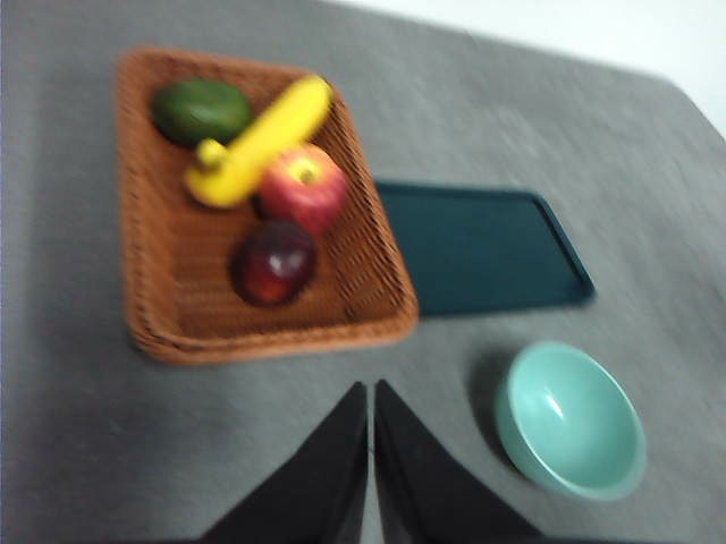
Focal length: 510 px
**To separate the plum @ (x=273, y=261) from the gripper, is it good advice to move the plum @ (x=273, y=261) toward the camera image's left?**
Yes

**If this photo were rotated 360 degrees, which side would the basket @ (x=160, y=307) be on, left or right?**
Left

